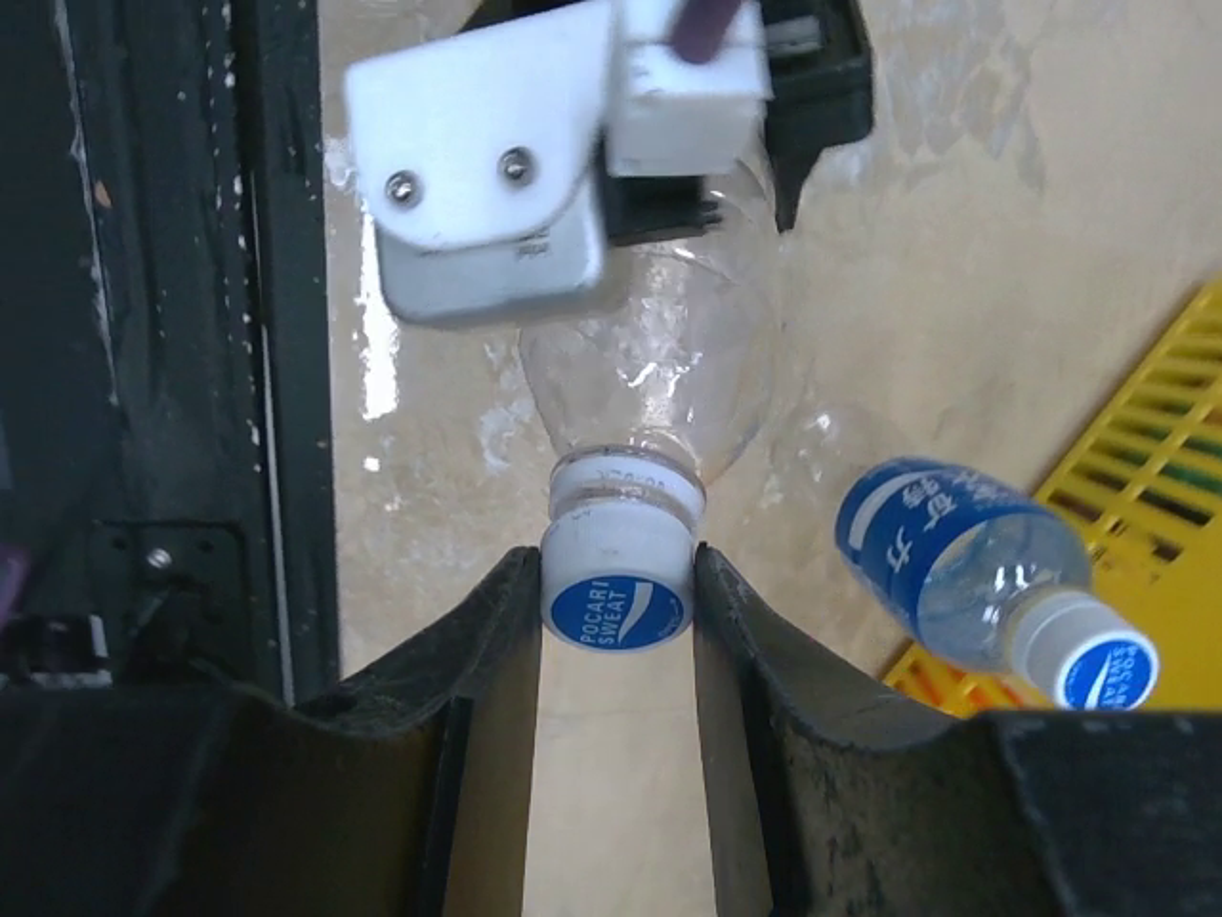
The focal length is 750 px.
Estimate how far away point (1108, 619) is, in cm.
20.2
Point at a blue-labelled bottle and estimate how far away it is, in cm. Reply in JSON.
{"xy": [969, 562], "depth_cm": 23.5}
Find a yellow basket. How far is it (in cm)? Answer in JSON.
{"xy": [1135, 486], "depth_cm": 34.3}
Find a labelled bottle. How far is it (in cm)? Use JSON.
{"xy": [652, 390], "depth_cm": 15.8}
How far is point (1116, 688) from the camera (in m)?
0.199
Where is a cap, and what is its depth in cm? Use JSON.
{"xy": [1075, 648], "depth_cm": 19.7}
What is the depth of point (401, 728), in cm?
6.2
